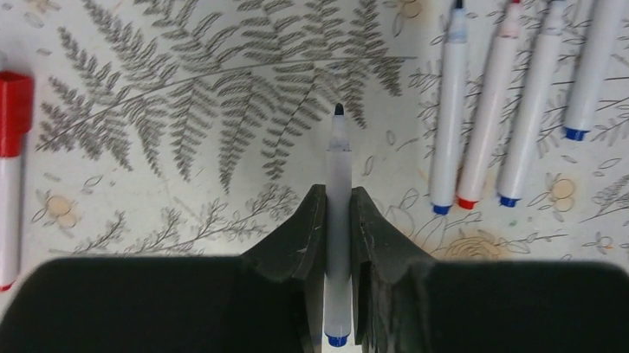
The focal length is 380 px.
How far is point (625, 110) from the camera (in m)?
0.15
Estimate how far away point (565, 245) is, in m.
0.17
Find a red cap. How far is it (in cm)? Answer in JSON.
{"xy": [4, 88], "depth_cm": 14.1}
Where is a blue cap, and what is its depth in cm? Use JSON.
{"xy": [573, 134], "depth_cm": 15.0}
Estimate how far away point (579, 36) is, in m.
0.14
